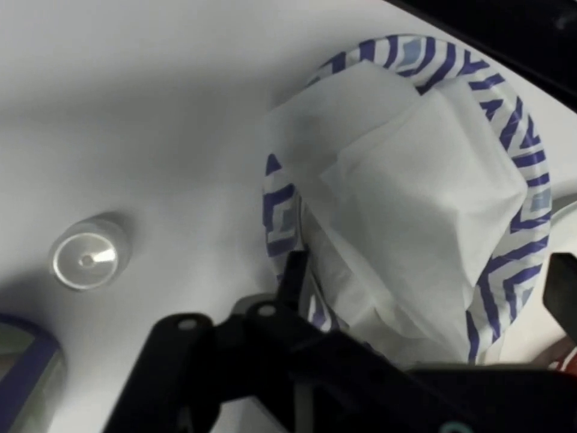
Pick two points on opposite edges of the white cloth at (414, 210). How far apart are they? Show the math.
Real size ≈ 12.2 cm
Opposite edges: (362, 63), (466, 356)
Size in the image = √((466 - 362)² + (356 - 63)²) = 311 px
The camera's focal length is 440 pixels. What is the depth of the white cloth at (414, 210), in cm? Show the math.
Distance from the camera = focal length × real size / size in the image = 440 × 12.2 / 311 = 17.3 cm
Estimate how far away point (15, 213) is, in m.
0.155
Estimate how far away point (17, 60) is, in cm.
15.3
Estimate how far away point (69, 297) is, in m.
0.163
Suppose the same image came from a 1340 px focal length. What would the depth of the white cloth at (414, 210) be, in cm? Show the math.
Distance from the camera = focal length × real size / size in the image = 1340 × 12.2 / 311 = 52.6 cm
